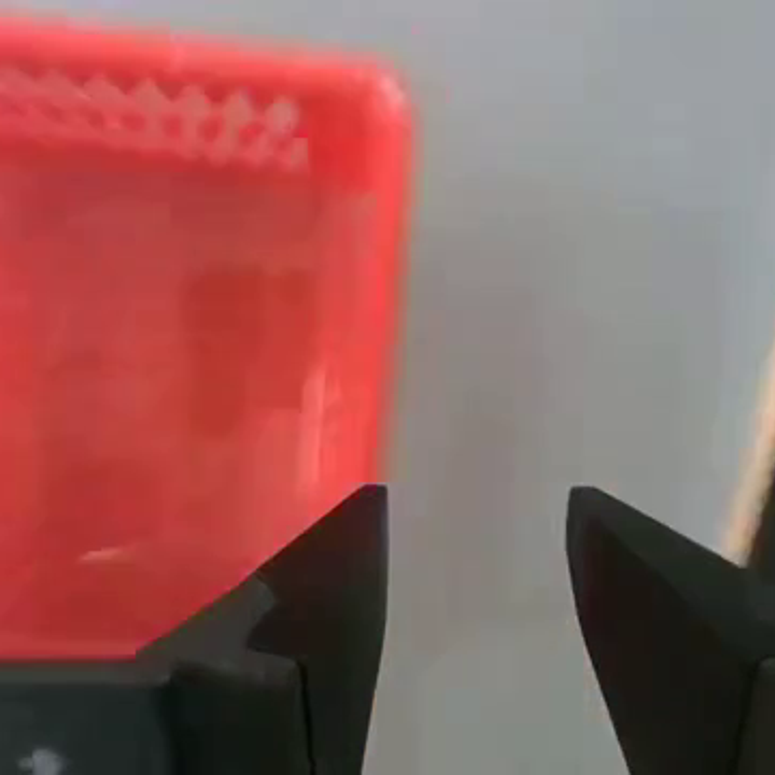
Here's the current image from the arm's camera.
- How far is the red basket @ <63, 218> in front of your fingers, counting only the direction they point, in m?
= 0.070
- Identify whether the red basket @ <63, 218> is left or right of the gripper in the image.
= left
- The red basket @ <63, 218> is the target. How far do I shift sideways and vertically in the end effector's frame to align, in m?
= 0.093 left, 0.039 up
